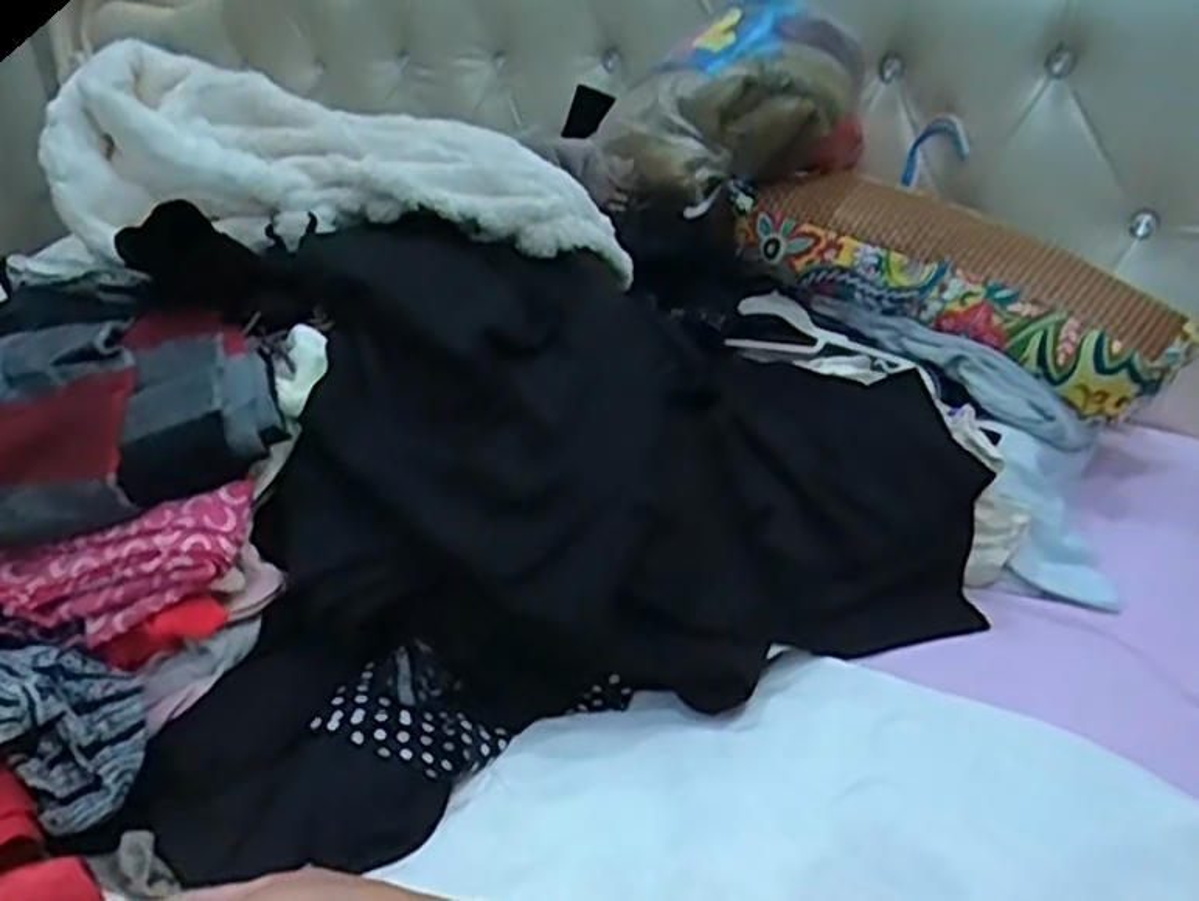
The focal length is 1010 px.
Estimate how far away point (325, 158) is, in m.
0.660
